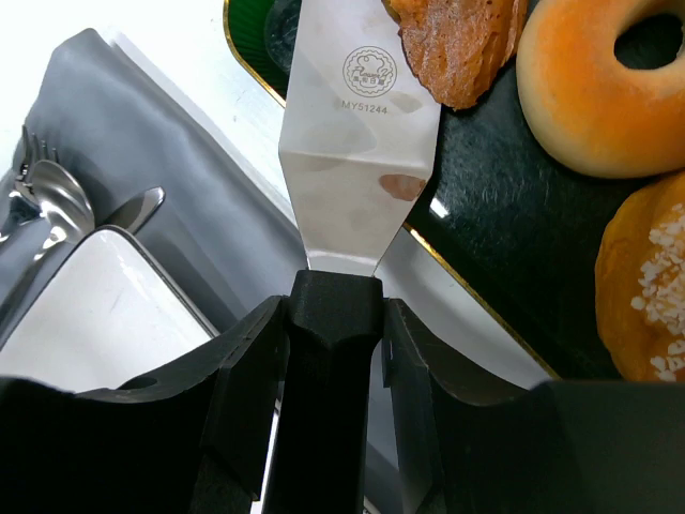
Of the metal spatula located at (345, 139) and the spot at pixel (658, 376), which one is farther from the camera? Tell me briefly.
The metal spatula located at (345, 139), I'd say.
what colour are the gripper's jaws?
the gripper's jaws are black.
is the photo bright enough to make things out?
yes, it's well lit
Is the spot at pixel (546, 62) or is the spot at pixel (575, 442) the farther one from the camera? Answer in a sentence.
My answer is the spot at pixel (546, 62).
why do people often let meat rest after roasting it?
so it stays juicy
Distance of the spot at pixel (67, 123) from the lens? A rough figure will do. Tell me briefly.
About 22cm.
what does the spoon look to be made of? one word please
metal
